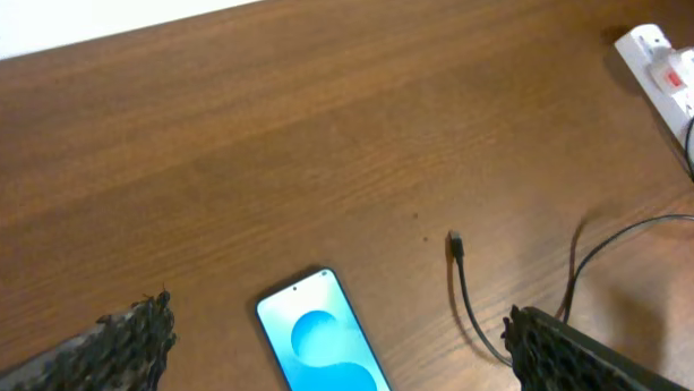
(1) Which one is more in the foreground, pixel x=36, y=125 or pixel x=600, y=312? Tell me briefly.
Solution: Pixel x=36, y=125 is closer to the camera.
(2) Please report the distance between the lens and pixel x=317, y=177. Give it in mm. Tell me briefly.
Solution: That's 357 millimetres.
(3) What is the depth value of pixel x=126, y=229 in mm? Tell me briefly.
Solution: Somewhere near 308 millimetres.
